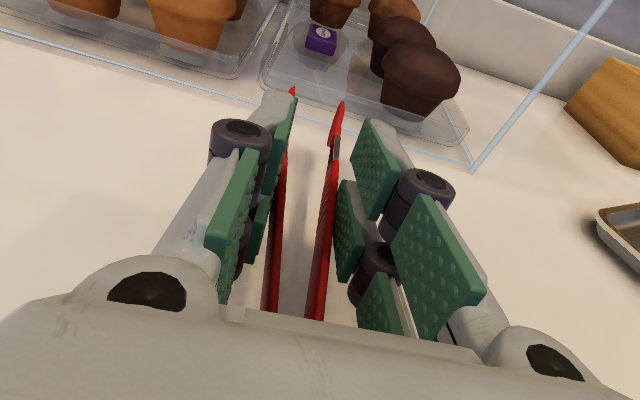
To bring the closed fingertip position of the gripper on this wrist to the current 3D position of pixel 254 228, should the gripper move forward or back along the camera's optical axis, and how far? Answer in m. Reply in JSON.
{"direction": "back", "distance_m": 0.022}

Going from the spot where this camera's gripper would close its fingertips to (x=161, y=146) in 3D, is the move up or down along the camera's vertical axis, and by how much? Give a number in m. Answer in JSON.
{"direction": "up", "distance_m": 0.026}

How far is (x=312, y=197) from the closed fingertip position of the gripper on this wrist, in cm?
8.1

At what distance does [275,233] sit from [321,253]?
19 millimetres

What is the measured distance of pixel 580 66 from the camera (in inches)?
21.19

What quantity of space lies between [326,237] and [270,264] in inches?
1.01

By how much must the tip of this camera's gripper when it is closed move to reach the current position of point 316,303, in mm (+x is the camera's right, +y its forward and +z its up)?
(1, -24, -41)

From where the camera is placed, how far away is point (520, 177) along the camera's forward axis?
12.54 inches

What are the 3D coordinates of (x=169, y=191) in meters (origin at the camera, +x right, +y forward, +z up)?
(-0.083, 0.179, 0.005)

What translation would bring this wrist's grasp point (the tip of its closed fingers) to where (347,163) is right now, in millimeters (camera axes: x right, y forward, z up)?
(23, 119, 20)

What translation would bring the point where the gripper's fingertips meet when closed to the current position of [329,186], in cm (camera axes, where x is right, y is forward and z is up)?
(0.6, 2.4, -0.1)

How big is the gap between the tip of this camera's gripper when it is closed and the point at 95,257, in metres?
0.103

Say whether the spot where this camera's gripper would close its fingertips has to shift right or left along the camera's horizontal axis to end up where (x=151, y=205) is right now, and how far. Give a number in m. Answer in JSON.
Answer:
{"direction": "left", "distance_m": 0.086}

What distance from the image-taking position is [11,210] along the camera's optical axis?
145mm

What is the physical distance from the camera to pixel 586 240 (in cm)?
27.2

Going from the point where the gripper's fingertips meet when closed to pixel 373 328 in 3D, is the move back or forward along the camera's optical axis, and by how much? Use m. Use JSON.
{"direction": "back", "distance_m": 0.035}

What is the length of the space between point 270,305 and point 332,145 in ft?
0.397

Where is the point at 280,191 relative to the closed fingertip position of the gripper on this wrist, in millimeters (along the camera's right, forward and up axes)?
(-15, 8, -4)

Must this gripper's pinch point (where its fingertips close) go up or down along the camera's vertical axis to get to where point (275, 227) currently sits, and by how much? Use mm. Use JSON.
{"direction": "down", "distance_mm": 18}

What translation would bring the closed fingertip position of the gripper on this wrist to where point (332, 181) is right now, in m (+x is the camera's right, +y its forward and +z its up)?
(0.008, 0.024, 0.001)
